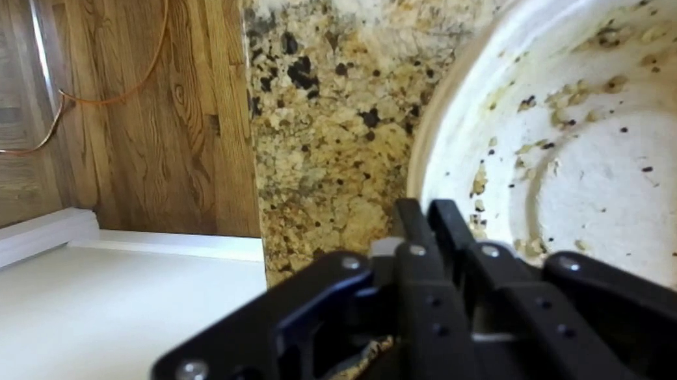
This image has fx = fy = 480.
Input: How far is pixel [101, 159] from where the picture was taken? In feet, please. Format: JSON
Output: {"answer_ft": 5.5}
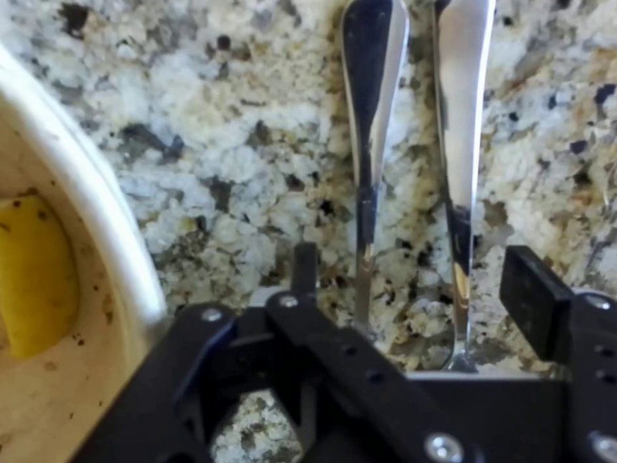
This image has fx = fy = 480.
Input: How far is pixel [52, 165] from where the picture was taken? In feet, please. Format: JSON
Output: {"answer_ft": 0.3}
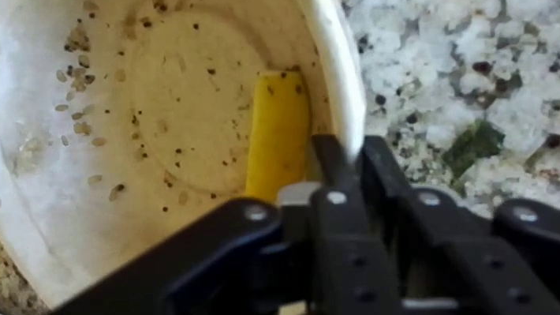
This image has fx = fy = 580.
Input: How far is pixel [374, 201] from where the picture was taken? In feet, please. Format: JSON
Output: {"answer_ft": 0.5}
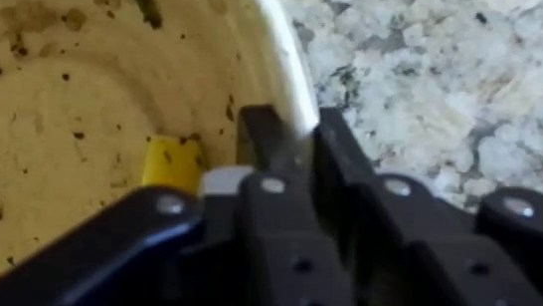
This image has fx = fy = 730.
Input: How far is pixel [466, 109] from where the picture was taken? In feet, please. Format: JSON
Output: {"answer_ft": 0.8}
